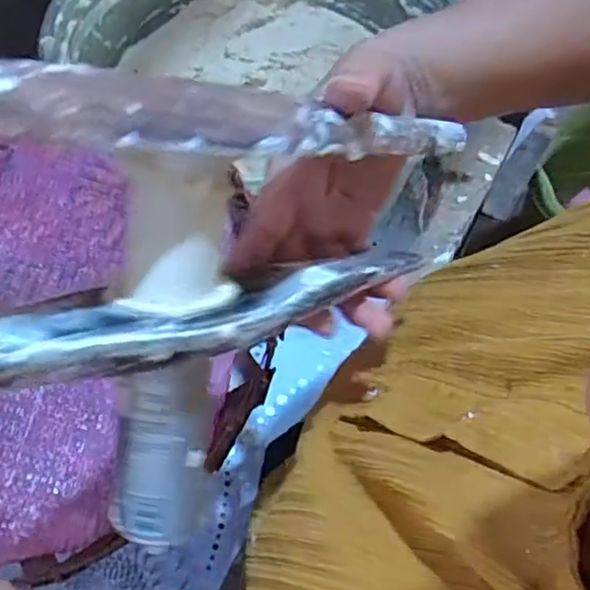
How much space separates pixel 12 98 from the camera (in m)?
0.17

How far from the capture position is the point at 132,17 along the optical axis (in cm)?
77.4

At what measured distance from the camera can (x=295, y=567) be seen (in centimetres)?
30.2

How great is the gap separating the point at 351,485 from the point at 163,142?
0.19m

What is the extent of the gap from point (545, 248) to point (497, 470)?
0.368 ft

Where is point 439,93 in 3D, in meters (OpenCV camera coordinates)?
(0.072, -0.102, 0.354)

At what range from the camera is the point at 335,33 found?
2.598ft

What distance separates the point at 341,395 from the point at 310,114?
0.17 metres

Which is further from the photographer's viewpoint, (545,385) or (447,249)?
(447,249)

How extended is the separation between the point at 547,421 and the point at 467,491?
39 mm

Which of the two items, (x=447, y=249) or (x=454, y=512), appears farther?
(x=447, y=249)

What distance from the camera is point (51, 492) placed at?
15.12 inches

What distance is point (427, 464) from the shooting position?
278mm

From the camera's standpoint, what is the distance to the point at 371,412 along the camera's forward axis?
1.082 feet

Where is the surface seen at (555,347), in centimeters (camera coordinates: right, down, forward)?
(10.1, 2.1, 27.5)

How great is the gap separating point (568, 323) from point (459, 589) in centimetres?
11.8

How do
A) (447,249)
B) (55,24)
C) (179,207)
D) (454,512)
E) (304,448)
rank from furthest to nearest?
(447,249) → (55,24) → (304,448) → (454,512) → (179,207)

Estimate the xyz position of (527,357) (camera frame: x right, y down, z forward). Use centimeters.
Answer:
(9.3, 2.5, 28.2)

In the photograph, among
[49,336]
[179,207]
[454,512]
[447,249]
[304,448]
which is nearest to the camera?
[49,336]

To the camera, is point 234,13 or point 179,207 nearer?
point 179,207

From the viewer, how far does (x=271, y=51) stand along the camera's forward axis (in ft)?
2.55

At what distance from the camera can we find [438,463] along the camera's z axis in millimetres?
277

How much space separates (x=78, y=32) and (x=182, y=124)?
0.59 m
